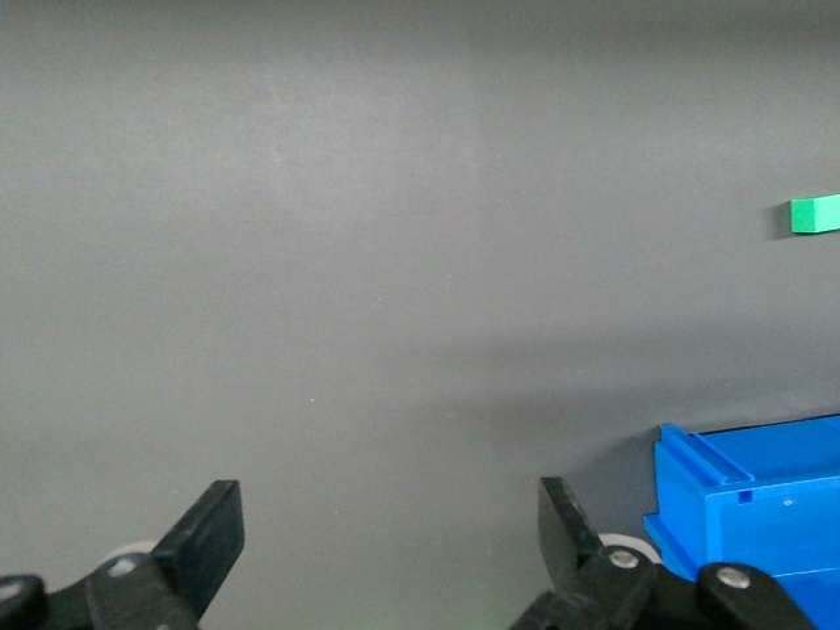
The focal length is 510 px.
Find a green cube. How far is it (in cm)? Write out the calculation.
Position in the image: (815, 215)
Endpoints: (814, 199), (817, 233)
Size in pixels = sqrt((817 - 814)^2 + (233 - 199)^2) = 34 px
Physical size: about 3.6 cm
Distance from the camera = focal length * physical size / size in pixels = 510 * 3.6 / 34 = 54.0 cm
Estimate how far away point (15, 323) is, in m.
0.57
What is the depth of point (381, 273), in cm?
55.9
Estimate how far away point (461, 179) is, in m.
0.54
